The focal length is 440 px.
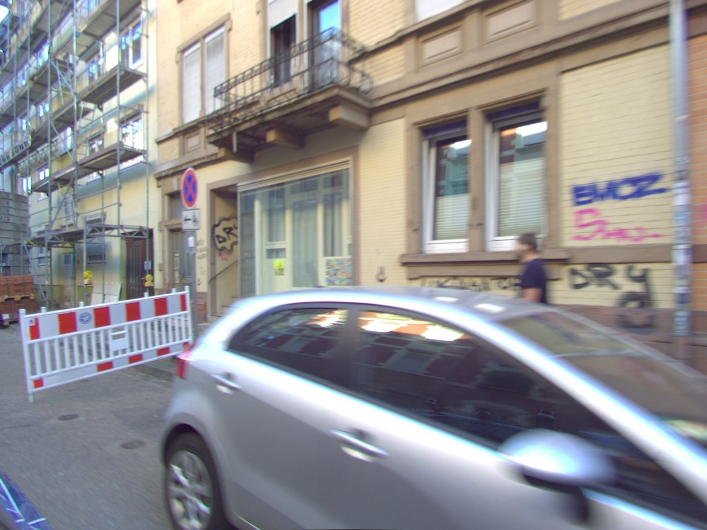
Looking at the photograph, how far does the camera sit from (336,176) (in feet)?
28.8

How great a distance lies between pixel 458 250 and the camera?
623 centimetres

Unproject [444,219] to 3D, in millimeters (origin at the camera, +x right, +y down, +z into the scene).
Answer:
(1374, -667, 6668)

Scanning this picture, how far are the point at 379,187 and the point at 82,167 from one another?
10.7m

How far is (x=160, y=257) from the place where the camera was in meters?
11.9

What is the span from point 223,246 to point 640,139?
8442 millimetres

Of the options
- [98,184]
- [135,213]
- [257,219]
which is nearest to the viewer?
[257,219]

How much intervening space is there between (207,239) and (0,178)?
819 inches

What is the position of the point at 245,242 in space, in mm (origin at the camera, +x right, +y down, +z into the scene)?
(-2462, -509, 10059)

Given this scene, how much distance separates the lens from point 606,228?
497 centimetres

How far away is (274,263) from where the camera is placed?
9.70 meters

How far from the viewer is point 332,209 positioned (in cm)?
883

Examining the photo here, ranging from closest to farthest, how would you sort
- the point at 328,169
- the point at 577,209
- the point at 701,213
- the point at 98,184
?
the point at 701,213, the point at 577,209, the point at 328,169, the point at 98,184

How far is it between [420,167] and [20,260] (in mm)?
13952

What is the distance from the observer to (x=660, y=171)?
4.62 metres

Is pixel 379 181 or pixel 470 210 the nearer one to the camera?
pixel 470 210

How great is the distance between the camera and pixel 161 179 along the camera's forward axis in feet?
38.2

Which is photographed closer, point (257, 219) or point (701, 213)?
point (701, 213)

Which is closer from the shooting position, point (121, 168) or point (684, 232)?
point (684, 232)

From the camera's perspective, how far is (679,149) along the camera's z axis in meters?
4.54

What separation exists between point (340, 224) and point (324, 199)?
0.64m

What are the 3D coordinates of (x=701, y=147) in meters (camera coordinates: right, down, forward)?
(3.47, -1.14, 4.42)

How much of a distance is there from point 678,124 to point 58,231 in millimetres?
17143
